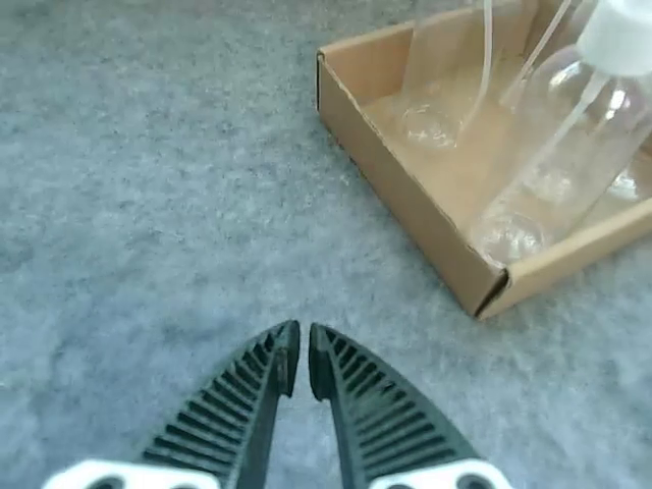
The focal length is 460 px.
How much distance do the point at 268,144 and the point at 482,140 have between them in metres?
0.119

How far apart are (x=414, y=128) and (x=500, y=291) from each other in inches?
4.55

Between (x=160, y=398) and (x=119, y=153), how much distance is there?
13.7 cm

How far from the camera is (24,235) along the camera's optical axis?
213mm

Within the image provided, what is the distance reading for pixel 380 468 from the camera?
0.258 feet

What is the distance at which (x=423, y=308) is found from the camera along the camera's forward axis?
201 millimetres

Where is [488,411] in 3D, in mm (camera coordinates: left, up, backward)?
(-59, -65, -180)

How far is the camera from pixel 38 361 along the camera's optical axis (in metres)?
0.181

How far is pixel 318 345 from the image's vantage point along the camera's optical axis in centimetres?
11.3

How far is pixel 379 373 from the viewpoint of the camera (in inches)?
4.03

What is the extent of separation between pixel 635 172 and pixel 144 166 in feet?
0.845

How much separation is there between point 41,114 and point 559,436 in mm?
304

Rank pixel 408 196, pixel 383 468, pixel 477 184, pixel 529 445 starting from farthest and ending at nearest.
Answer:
pixel 477 184, pixel 408 196, pixel 529 445, pixel 383 468

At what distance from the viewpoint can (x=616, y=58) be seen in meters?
0.129

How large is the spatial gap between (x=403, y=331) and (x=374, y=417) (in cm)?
10.6

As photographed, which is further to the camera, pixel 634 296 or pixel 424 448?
pixel 634 296

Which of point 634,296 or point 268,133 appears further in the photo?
point 268,133

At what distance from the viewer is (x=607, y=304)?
20.7 cm

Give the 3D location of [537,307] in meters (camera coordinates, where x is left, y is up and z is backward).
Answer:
(-0.088, -0.028, -0.205)

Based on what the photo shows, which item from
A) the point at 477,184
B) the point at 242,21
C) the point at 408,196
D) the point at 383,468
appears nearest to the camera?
the point at 383,468

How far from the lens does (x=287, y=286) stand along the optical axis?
20.3 cm

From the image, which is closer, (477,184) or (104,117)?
(477,184)

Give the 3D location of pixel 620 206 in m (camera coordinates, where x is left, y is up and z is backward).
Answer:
(-0.142, 0.019, -0.232)
